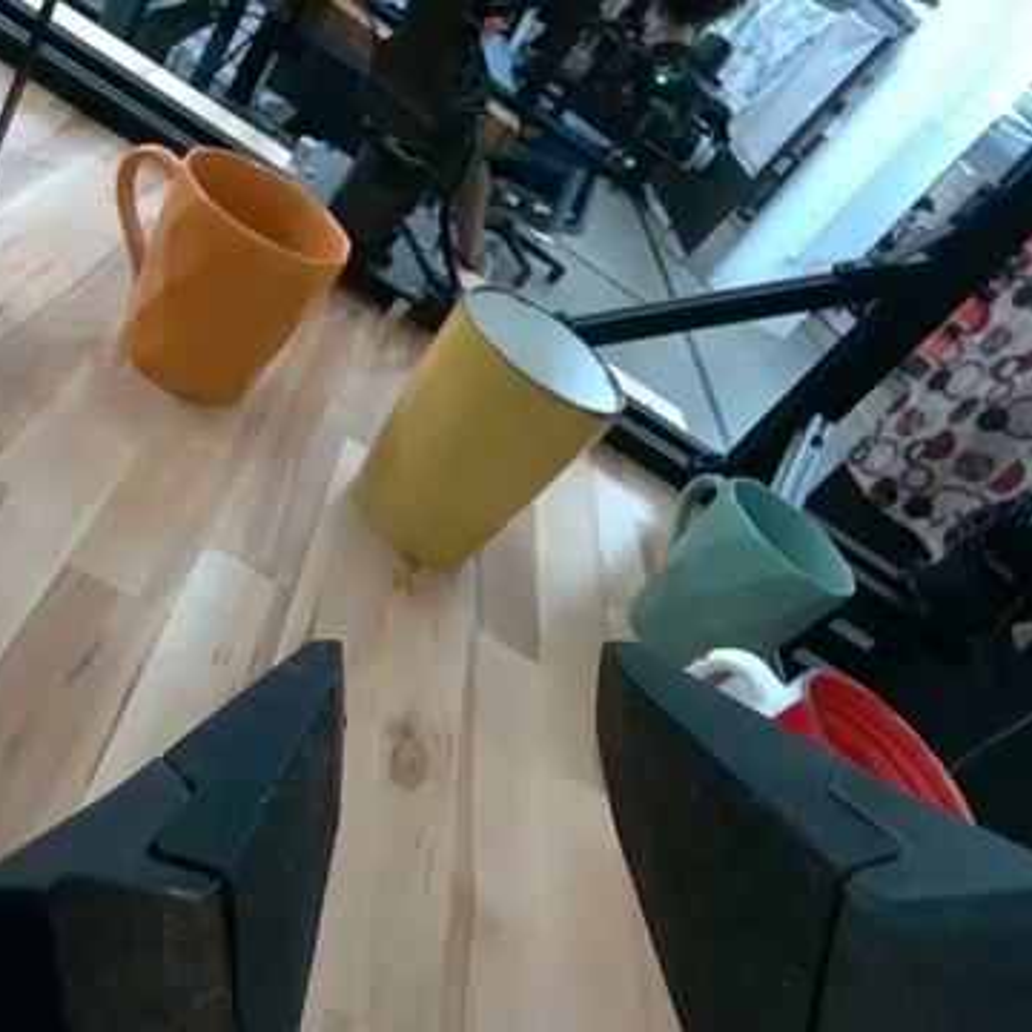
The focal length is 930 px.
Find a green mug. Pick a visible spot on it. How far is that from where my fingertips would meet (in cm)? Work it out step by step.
Where the fingertips would meet: at (484, 687), depth ≈ 11.0 cm
Green mug: at (752, 577), depth ≈ 49.3 cm
Forward = object depth - fingertip depth = 49.3 - 11.0 = 38.3 cm
Right of the fingertips ≈ 17.8 cm
Down from the fingertips ≈ 0.9 cm
Straight-line distance = √(forward² + right² + down²) = √(38.3² + 17.8² + 0.9²) = 42.2 cm
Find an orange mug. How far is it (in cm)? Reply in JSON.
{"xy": [242, 256], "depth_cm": 41.1}
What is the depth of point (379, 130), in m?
0.625
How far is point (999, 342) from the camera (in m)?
2.838
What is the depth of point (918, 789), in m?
0.379
